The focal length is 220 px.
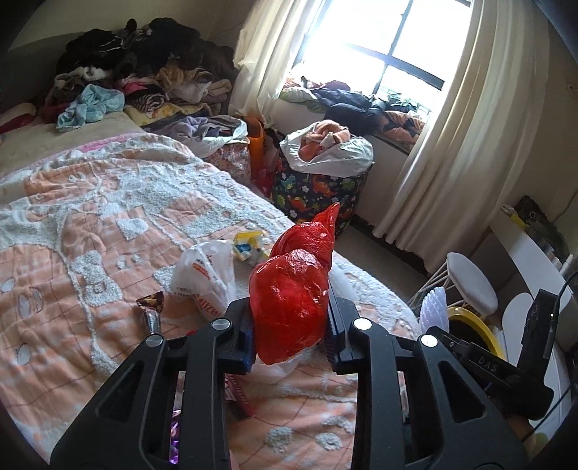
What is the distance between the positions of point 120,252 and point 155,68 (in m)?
1.423

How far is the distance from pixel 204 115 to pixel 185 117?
0.703ft

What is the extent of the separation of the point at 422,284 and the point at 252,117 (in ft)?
5.473

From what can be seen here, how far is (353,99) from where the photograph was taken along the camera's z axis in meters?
1.287

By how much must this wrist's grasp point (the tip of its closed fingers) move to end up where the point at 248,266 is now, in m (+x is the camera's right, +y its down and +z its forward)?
(-0.055, 0.015, 0.172)

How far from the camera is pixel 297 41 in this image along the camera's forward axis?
117.7 centimetres

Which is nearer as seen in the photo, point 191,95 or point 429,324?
point 429,324

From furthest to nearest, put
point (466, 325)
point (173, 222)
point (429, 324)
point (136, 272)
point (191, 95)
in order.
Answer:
point (191, 95)
point (466, 325)
point (173, 222)
point (136, 272)
point (429, 324)

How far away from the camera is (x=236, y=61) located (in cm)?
140.4

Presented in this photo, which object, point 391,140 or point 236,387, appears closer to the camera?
point 236,387

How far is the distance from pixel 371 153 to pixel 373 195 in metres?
0.342

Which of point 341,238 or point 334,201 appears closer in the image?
point 334,201

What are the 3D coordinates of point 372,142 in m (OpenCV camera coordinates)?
(0.540, -0.566, 1.288)

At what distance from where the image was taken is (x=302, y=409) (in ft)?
0.557

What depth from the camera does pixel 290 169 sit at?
3.823 feet

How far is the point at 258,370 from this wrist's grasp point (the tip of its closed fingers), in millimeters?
84

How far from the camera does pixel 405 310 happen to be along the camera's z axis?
35.0 centimetres

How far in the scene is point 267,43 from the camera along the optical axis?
1.184m

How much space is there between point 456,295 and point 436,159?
28.86 inches

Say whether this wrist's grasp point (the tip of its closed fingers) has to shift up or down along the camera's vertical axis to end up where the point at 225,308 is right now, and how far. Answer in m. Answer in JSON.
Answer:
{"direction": "down", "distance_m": 0.041}

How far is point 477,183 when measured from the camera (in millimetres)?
916

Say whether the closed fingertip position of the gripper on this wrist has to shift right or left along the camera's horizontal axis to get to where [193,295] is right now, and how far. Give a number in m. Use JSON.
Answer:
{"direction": "left", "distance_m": 0.101}

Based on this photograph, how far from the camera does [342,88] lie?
143.1 centimetres

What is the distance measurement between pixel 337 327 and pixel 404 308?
351 millimetres

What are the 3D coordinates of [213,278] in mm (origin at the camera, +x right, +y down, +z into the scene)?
(-75, 47, 209)

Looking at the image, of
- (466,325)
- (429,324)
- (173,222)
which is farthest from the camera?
(466,325)

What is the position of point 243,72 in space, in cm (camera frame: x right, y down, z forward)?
(-35.1, -123.1, 139.9)
